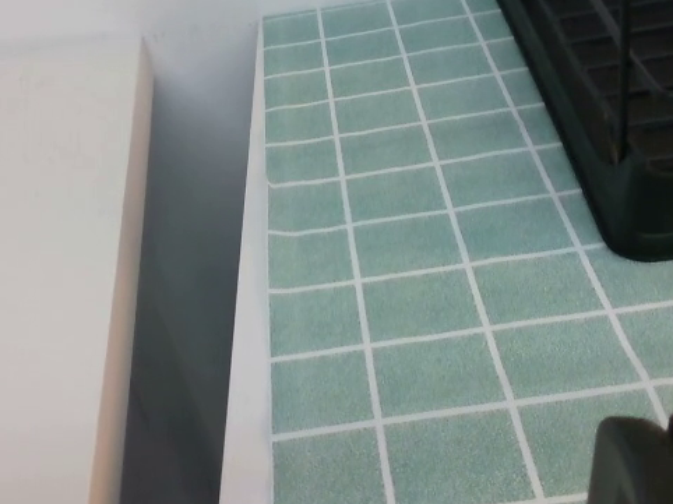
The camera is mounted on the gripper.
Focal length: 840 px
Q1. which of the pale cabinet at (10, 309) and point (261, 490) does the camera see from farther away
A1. pale cabinet at (10, 309)

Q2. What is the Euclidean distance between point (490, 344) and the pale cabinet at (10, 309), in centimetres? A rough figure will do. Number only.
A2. 23

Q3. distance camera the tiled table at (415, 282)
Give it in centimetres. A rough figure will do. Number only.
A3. 37

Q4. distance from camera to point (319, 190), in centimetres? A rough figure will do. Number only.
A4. 43

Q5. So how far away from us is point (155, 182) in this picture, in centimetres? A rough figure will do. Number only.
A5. 68

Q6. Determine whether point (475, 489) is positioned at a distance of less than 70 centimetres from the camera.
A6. Yes.

